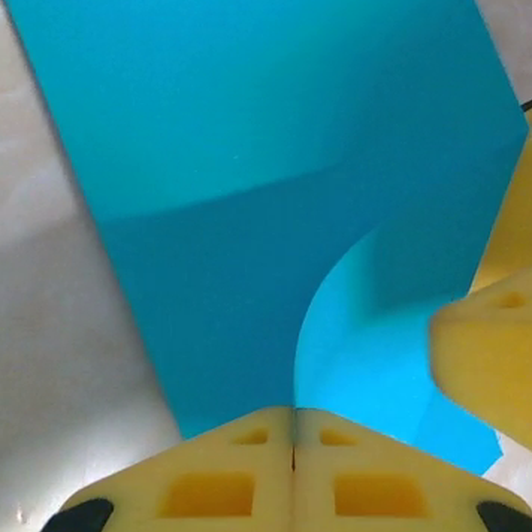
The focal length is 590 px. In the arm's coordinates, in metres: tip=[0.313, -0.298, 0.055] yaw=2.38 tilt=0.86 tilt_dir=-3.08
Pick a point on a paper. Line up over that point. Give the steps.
Paper: at (224, 85)
Going straight down, the gripper lands at: (187, 407)
Offset right in the picture ≈ 0.002 m
Offset up in the picture ≈ 0.066 m
Picture right, in the arm's axes = (cos(yaw), sin(yaw)) = (cos(2.38), sin(2.38)) = (-0.724, 0.690)
Picture up, in the arm's axes = (-sin(yaw), cos(yaw)) = (-0.690, -0.724)
Move = offset right * picture right + offset up * picture up = 0.002 * (-0.724, 0.690) + 0.066 * (-0.690, -0.724) = (-0.047, -0.046) m
New position = tip + move = (0.313, -0.298) + (-0.047, -0.046) = (0.266, -0.344) m
Length of the move = sqrt((-0.047)^2 + (-0.046)^2) = 0.066 m
Lined up already (within 0.02 m)? 0.066 >= 0.02, so no
